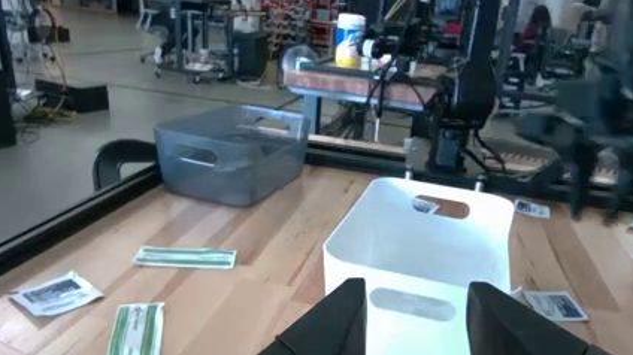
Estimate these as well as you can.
camera range to the green strip located at (121, 309) ... 381 millimetres
shift to point the jaws at the green strip located at (121, 309) ... left by 218 millimetres, down by 139 millimetres
